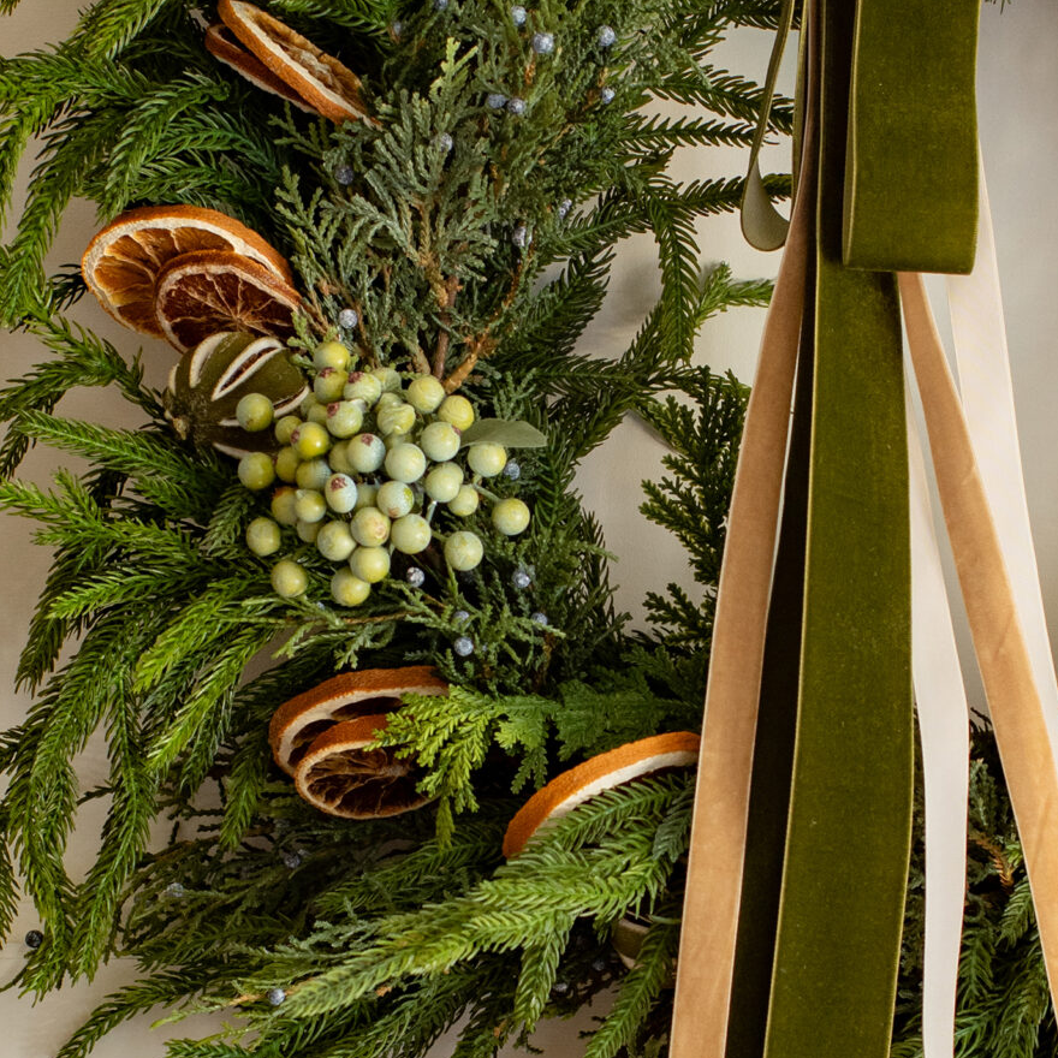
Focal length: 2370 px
estimated width of the cluster of green berries near <376, 477>: 7.8 centimetres
d(the dried orange slice near <160, 244>, the ribbon tail near <937, 827>): 28.0 centimetres
